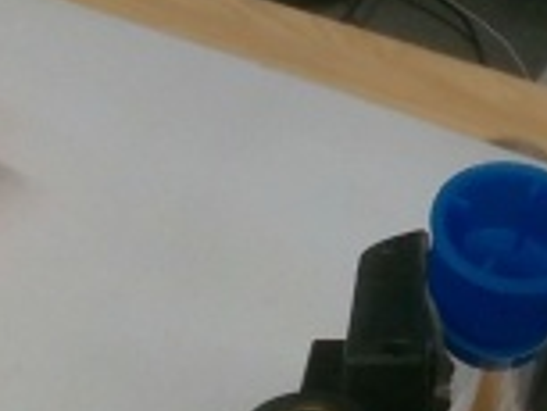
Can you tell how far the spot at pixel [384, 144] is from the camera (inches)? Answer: 16.1 in.
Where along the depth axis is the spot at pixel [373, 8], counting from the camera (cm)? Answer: 179.2 cm.
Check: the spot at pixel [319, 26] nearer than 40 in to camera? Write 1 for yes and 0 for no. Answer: 1
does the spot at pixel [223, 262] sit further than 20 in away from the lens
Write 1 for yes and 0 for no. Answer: 0
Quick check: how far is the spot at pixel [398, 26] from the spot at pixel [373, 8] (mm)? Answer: 95 mm.
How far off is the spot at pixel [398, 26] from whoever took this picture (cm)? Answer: 172.8 cm.
